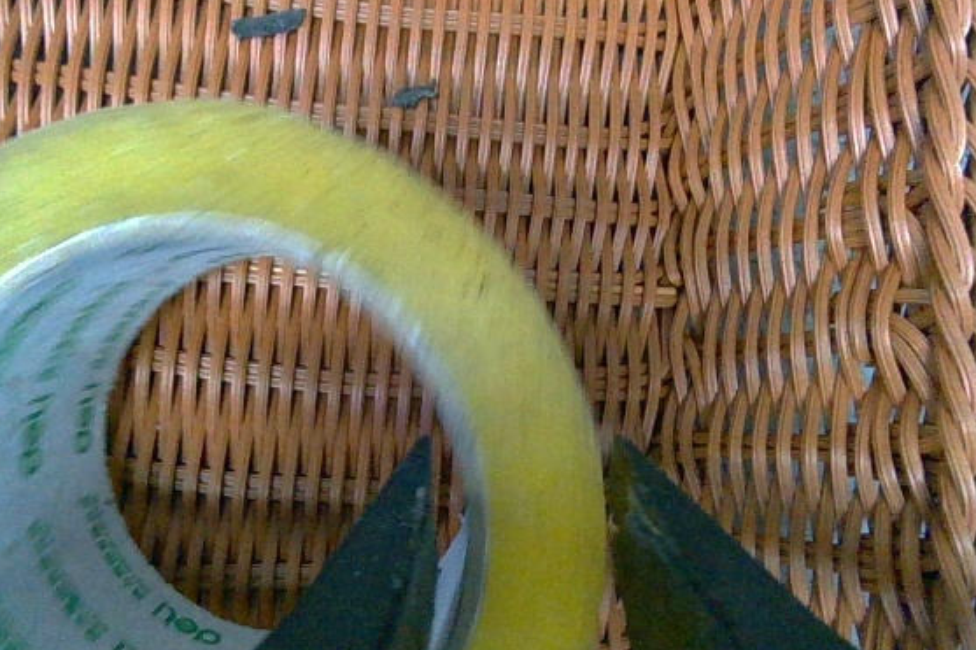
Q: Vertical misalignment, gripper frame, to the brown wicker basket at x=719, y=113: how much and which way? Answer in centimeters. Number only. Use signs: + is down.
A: -2.7
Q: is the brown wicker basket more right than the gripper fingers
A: yes
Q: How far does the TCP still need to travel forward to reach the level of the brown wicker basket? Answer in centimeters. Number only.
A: 8.2
